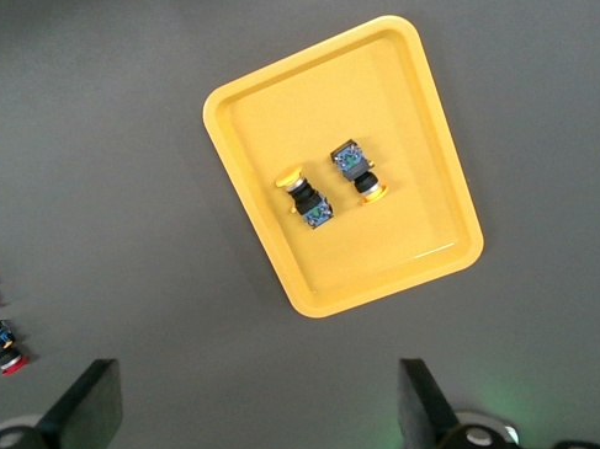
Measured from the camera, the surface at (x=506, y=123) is 58.8 centimeters away.
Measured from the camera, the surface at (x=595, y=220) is 63.2 centimeters away.
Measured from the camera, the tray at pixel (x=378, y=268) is 66.4 centimeters away.
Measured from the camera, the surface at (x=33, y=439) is 10.6 centimeters away.
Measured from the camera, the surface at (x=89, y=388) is 12.9 centimeters away.
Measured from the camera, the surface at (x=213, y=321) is 70.2 centimeters away.
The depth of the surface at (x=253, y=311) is 69.4 centimeters.
